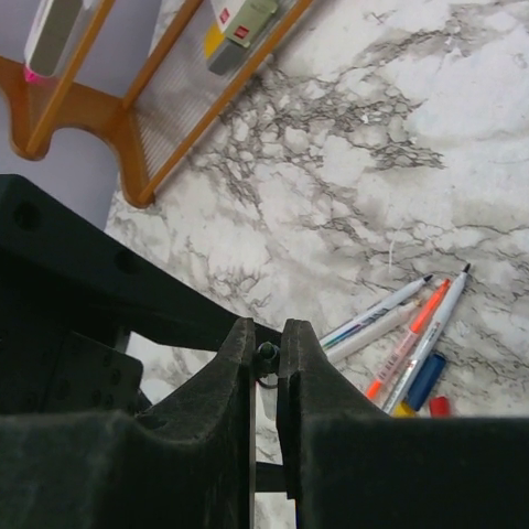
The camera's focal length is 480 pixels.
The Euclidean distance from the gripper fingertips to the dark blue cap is 21.5 centimetres.
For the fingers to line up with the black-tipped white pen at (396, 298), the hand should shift 8.2 centimetres right.
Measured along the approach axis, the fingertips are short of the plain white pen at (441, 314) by 10.4 centimetres.
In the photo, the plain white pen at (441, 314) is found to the right of the gripper.
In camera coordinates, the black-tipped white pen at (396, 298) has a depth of 35.8 centimetres.
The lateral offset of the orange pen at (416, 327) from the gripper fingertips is 9.3 centimetres right.
